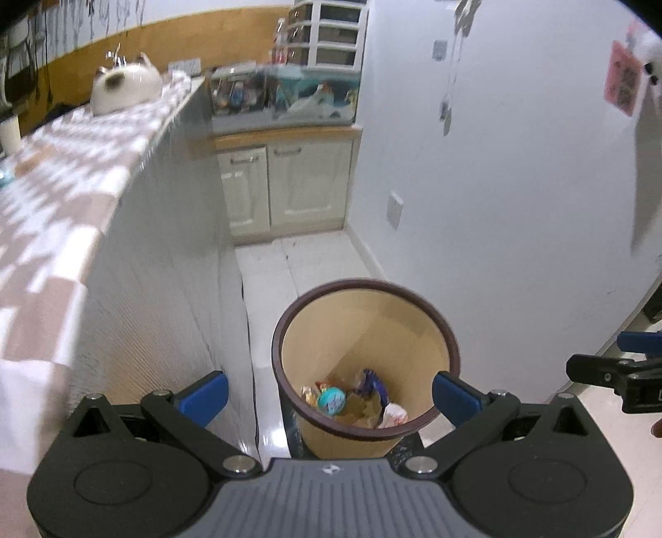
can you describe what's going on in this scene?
a black gripper with blue pads is reaching toward an open bin with some rubbish in it, in a narrow tiled space that looks like a kitchen. a counter with a checked cloth runs along the left, and a plain wall is on the right. at the back there are cabinets with a glass tank on top.
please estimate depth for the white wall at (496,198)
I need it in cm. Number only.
55.6
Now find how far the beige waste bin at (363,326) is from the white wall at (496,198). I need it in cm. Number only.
38.9
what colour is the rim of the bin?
the rim is dark brown.
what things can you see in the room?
a bin with rubbish, a checked cloth, a kettle or teapot, cabinets, a glass tank, hanging utensils, a wall outlet cover
